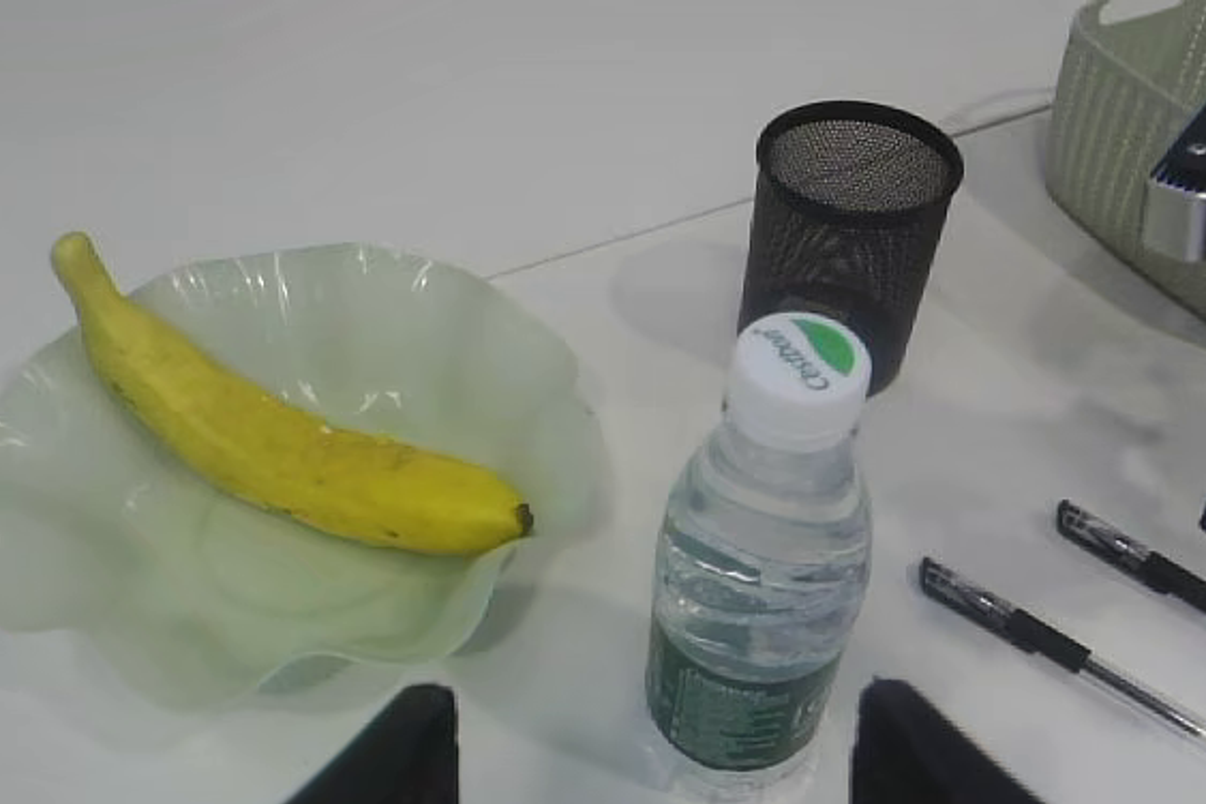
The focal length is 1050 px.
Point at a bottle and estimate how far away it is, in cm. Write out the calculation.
Pixel: (765, 541)
Edges: (659, 542), (868, 560)
Apparent span = √((868 − 659)² + (560 − 542)²) = 210 px
Physical span ≈ 5.5 cm
Depth = focal length × physical span / apparent span = 1050 × 5.5 / 210 = 27.5 cm
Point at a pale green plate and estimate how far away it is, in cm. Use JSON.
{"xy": [202, 590], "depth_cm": 39.9}
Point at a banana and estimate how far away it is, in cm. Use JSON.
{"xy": [380, 492], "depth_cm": 38.4}
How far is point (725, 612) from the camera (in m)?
0.27
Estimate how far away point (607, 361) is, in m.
0.49
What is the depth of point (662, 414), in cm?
47.2
